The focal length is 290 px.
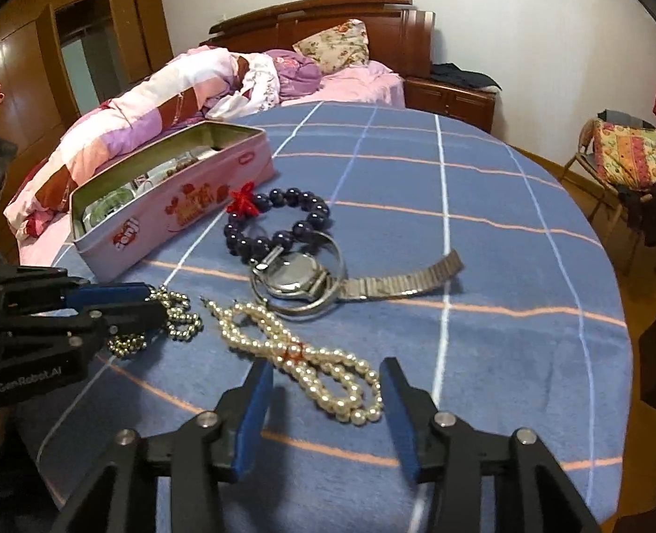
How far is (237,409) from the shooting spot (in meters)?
0.077

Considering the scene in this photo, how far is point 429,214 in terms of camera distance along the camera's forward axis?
20.7 centimetres

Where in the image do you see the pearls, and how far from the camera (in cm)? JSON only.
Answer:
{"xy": [311, 370], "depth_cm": 12.5}

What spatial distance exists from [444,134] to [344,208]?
20.2 centimetres

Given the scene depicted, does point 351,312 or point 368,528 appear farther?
point 351,312

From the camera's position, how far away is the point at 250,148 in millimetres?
234

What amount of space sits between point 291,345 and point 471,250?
0.131 metres

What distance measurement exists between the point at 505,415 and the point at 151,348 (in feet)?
0.618

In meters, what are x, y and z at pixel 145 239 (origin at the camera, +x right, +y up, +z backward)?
(-0.145, 0.025, -0.196)

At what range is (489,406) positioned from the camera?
10.0 centimetres

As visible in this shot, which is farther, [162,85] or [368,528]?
[162,85]

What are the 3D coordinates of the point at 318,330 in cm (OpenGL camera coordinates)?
(-0.5, -3.3, -14.5)

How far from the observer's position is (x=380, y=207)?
217mm

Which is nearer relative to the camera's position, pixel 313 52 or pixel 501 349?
pixel 501 349

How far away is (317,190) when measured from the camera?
9.54 inches

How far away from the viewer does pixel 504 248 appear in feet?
0.570

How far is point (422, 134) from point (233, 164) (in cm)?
22.6

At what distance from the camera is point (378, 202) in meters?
0.222
